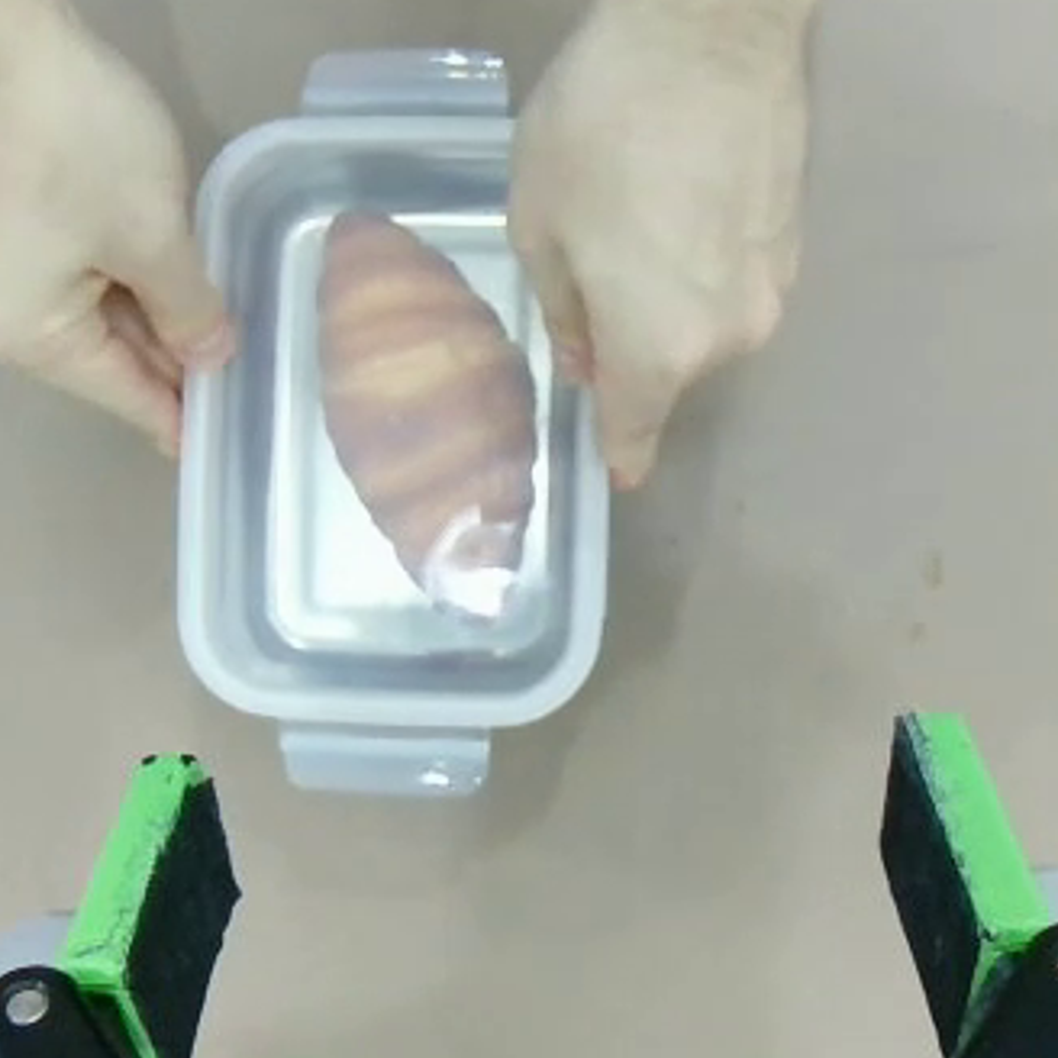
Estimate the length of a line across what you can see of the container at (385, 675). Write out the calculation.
True size ≈ 25.9 cm
Edges: (386, 791), (407, 52)
Size in the image = √((407 − 386)² + (791 − 52)²) = 739 px
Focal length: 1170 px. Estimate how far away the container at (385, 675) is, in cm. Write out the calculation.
Distance from the camera = focal length × true size / size in the image = 1170 × 25.9 / 739 = 41.0 cm
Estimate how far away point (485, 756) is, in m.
0.387
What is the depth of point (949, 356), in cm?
41.6
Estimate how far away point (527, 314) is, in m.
0.408
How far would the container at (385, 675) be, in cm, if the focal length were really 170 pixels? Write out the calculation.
Distance from the camera = focal length × true size / size in the image = 170 × 25.9 / 739 = 6.0 cm
